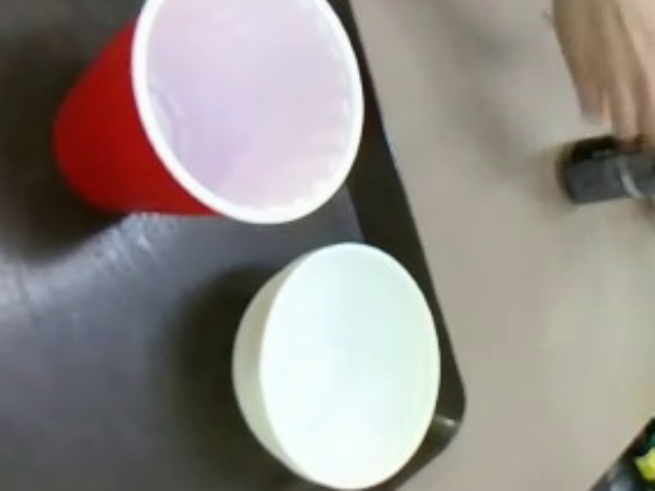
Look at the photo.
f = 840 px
the surface at (319, 178) z distance from camera - 30.7 centimetres
the surface at (298, 125)–the surface at (471, 252) distance - 23.2 centimetres
3D distance between the surface at (68, 436) and the surface at (605, 91) - 37.6 centimetres
distance between the surface at (319, 178) and the surface at (238, 114) - 6.6 centimetres
the surface at (471, 252) distance from viewpoint - 53.0 centimetres
depth order the surface at (238, 114) vs the surface at (434, 204) - farther - The surface at (434, 204)
